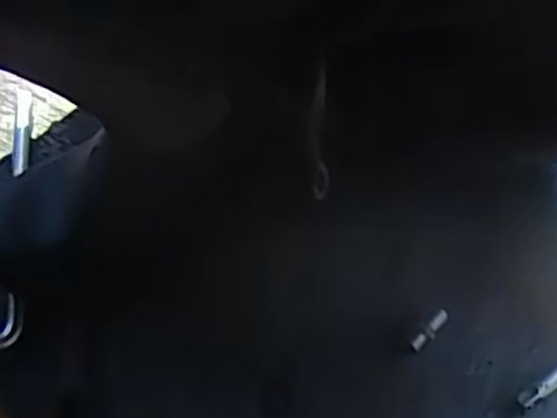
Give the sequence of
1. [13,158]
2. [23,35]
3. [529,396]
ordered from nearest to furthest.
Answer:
[23,35]
[529,396]
[13,158]

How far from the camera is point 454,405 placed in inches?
23.02

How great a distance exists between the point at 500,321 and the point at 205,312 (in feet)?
0.766

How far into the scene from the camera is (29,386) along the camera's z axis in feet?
1.928

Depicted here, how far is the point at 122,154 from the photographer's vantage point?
0.617 m

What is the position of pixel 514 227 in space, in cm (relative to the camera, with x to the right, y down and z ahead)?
(18.8, 1.5, 61.0)

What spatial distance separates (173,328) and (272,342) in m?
0.081

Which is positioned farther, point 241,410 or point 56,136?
point 56,136

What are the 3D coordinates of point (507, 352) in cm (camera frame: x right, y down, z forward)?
(17.8, 11.2, 59.5)

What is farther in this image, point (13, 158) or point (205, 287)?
point (13, 158)

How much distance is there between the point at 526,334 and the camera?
596mm

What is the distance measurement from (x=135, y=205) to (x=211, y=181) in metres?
0.065

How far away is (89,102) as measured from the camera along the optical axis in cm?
59.9

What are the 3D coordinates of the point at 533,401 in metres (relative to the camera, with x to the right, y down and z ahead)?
(0.191, 0.144, 0.574)

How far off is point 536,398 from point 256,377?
0.700ft

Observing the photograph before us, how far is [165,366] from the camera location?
0.608 meters

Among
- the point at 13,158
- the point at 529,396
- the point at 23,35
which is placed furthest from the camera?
the point at 13,158

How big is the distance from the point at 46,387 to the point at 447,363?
1.020ft

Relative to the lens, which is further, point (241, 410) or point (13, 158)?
point (13, 158)

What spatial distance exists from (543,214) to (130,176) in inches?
13.08

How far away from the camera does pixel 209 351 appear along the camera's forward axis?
612 mm

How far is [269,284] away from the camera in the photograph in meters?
0.615

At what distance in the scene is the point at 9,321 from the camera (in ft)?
2.017
